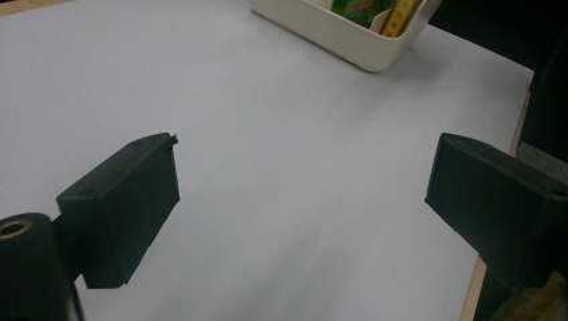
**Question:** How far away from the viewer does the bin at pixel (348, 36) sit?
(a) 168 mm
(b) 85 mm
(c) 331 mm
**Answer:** c

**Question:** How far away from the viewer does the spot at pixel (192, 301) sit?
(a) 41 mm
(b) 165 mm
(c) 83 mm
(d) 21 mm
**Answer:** b

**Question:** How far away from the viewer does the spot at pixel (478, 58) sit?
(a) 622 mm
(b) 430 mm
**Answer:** b

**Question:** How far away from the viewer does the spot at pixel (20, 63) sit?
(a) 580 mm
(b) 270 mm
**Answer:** b

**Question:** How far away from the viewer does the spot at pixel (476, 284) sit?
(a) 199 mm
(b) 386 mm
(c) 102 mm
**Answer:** a

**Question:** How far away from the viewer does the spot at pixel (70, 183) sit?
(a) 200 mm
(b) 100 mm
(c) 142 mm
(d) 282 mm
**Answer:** a

